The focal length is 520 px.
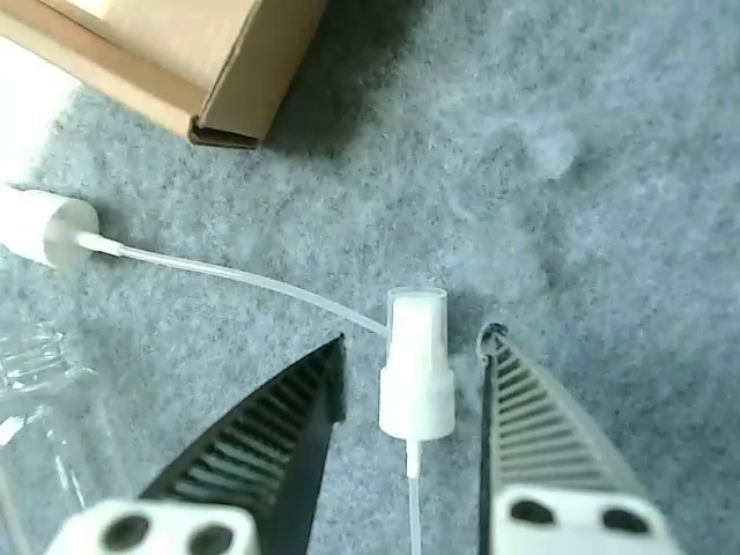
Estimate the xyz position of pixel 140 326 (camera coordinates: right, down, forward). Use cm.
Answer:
(-8.0, 1.7, 18.2)

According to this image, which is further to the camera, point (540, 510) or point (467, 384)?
point (467, 384)

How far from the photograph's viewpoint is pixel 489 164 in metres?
0.150

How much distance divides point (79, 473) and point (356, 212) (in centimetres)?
14.9

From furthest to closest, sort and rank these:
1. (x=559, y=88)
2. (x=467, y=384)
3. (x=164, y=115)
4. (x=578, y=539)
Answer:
1. (x=467, y=384)
2. (x=559, y=88)
3. (x=164, y=115)
4. (x=578, y=539)

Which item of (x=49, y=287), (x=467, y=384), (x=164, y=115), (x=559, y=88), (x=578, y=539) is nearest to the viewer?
(x=578, y=539)

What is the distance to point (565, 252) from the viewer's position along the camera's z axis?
15.1cm

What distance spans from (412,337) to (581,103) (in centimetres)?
7.9

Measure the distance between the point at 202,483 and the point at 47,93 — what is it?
0.489ft

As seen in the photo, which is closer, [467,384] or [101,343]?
[467,384]

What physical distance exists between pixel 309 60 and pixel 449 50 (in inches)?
1.59

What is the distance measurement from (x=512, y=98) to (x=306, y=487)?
0.370 ft

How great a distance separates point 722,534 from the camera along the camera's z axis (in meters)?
0.159

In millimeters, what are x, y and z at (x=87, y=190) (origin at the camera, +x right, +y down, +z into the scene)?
(-94, -29, 175)

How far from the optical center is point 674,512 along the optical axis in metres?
0.160

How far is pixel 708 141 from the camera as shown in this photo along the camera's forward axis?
0.454 feet

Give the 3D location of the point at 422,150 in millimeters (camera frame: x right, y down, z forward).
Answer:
(16, -37, 152)

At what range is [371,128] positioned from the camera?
15.4cm

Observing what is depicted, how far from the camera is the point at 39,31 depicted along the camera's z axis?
0.406ft

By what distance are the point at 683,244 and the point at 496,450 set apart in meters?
0.091

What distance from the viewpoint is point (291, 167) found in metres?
0.160

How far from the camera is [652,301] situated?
0.489ft
